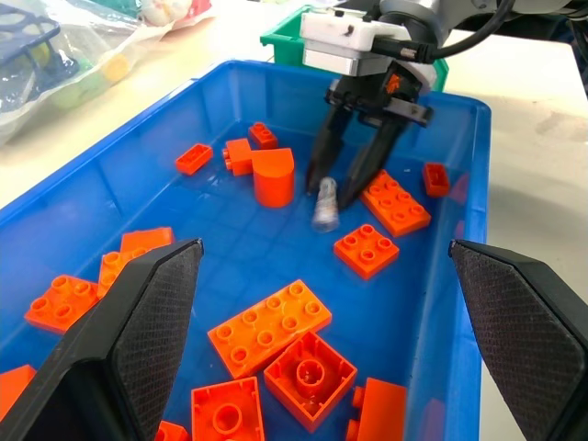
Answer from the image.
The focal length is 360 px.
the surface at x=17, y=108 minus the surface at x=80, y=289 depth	12 cm
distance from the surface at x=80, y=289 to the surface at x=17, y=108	23 cm
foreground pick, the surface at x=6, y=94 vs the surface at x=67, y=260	the surface at x=67, y=260
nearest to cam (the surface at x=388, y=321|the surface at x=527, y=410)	the surface at x=527, y=410
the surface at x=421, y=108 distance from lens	22 cm
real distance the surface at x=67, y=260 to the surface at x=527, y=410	23 cm
